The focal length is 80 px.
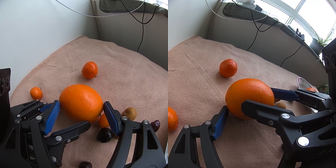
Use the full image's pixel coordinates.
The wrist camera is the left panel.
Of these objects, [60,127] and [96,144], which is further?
[60,127]

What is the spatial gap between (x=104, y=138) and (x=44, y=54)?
335mm

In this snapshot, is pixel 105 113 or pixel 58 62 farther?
pixel 58 62

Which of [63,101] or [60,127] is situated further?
[60,127]

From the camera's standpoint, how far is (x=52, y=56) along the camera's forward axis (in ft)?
0.96

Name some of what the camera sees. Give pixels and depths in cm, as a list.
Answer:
- yellow-brown fruit [130,113]: 10.7 cm
- peach cloth [125,77]: 17.0 cm
- large orange [80,102]: 10.4 cm
- kumquat [103,120]: 11.9 cm

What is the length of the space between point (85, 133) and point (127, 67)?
18.5 centimetres

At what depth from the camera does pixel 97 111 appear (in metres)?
0.10

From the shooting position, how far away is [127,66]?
0.18 m

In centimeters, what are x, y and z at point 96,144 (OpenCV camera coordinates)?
(2.3, 10.7, 10.8)

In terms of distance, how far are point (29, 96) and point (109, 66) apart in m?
0.25

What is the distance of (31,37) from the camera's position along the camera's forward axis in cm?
20.2

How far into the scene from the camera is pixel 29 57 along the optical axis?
0.776ft

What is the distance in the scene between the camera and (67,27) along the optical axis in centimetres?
27.9

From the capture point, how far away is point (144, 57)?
0.19 meters

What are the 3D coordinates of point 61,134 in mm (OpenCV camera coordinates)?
(-26, 59, 76)

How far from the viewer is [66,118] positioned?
15.0cm

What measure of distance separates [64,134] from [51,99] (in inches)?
4.78
